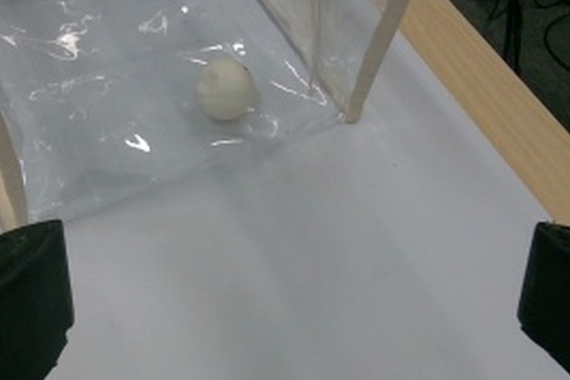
<question>depth of the cream-white ping-pong ball seen at 227,86
Use mm. Reply in plain English.</question>
<answer>Measured from the camera, the cream-white ping-pong ball seen at 227,86 is 337 millimeters away.</answer>
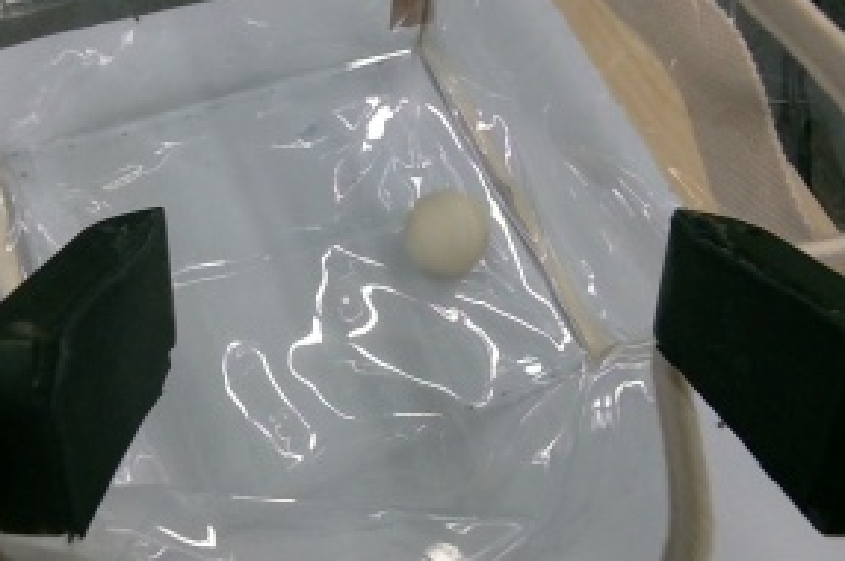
<question>depth of the cream-white ping-pong ball seen at 447,217
Use mm. Reply in plain English.</question>
<answer>Measured from the camera, the cream-white ping-pong ball seen at 447,217 is 330 millimeters away.</answer>
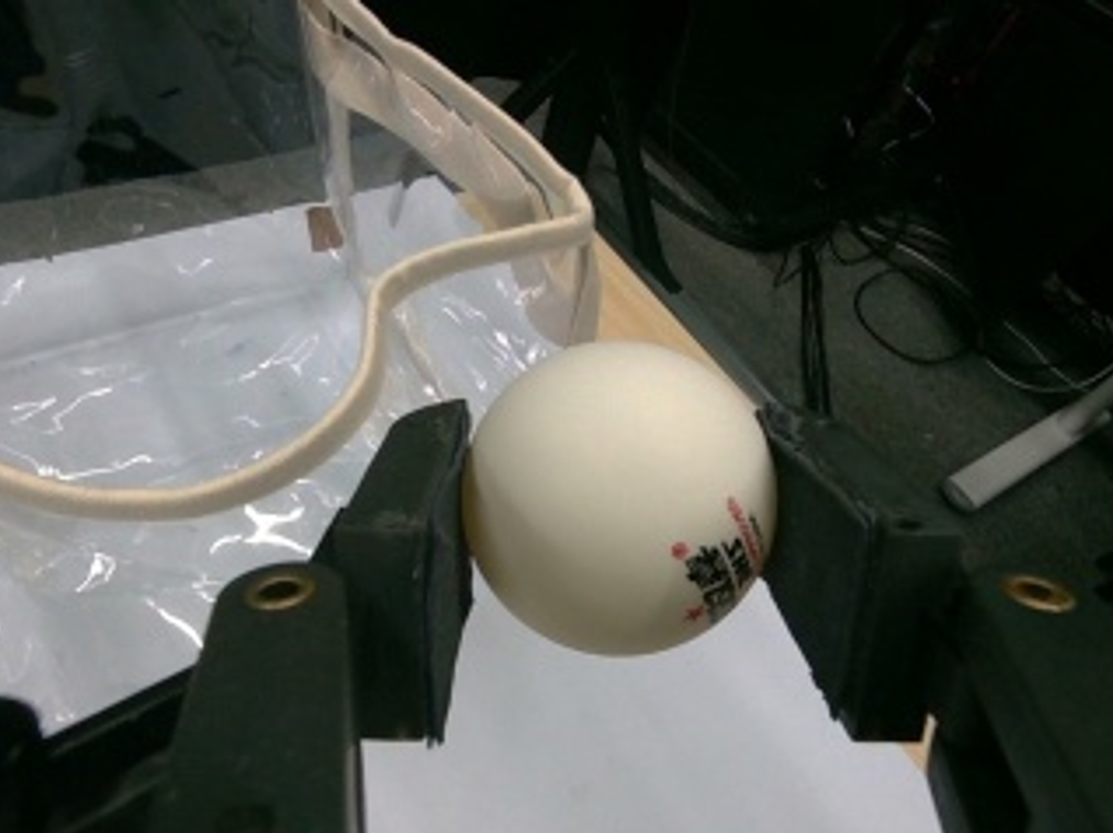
<question>depth of the cream-white ping-pong ball seen at 621,467
Use mm. Reply in plain English.</question>
<answer>Measured from the camera, the cream-white ping-pong ball seen at 621,467 is 80 millimeters away.</answer>
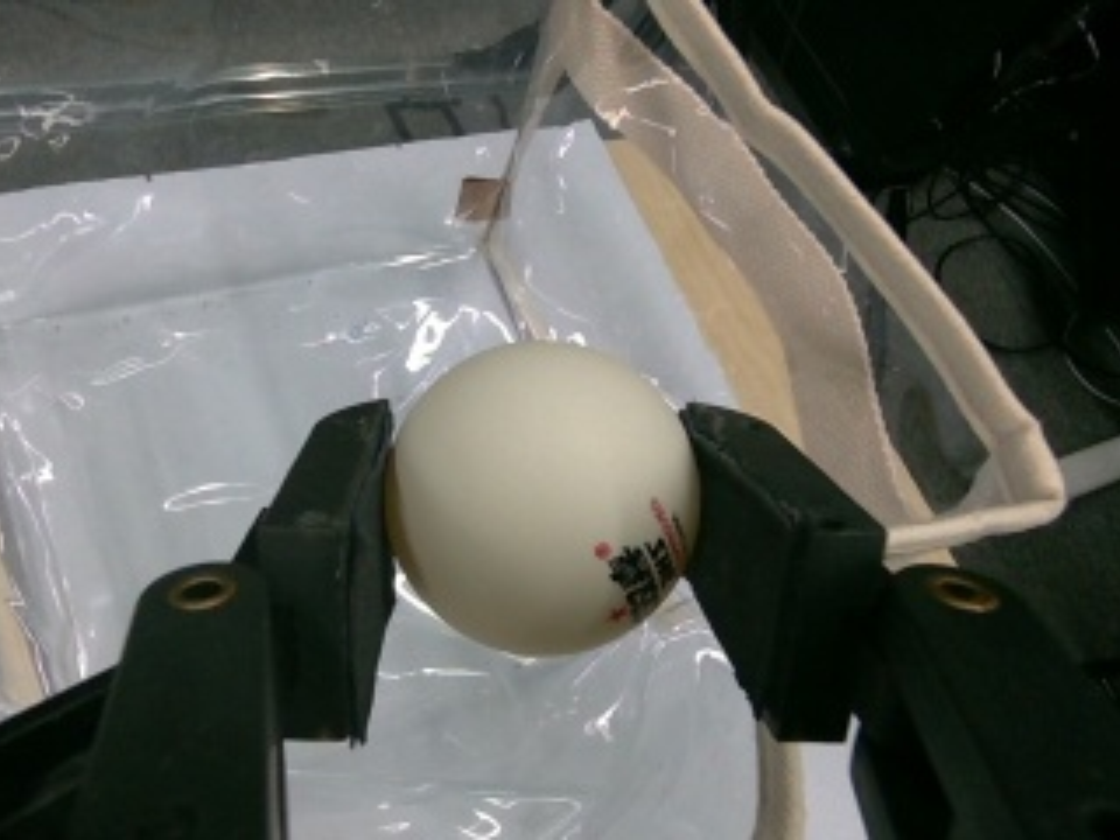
<question>depth of the cream-white ping-pong ball seen at 540,509
Use mm. Reply in plain English.</question>
<answer>Measured from the camera, the cream-white ping-pong ball seen at 540,509 is 79 millimeters away.</answer>
